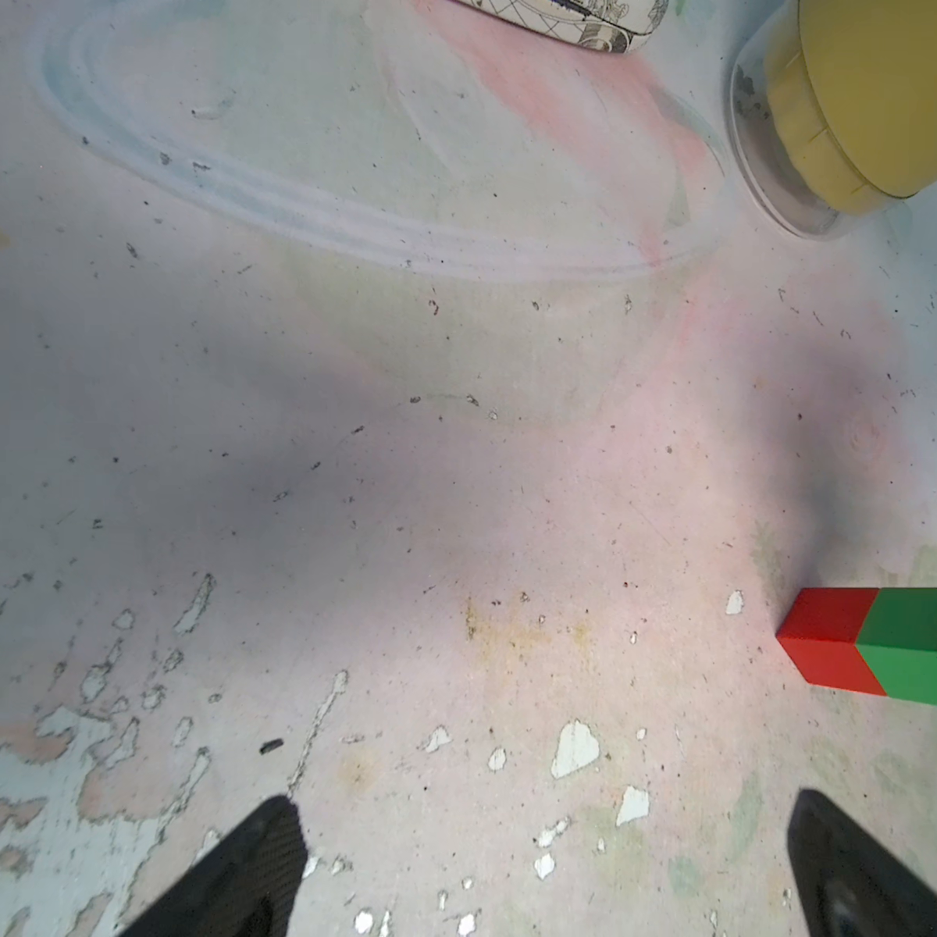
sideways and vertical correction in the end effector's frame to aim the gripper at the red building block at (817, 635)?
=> Shift 0.124 metres right and 0.069 metres down.
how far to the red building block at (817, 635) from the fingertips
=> Looks like 0.188 metres.
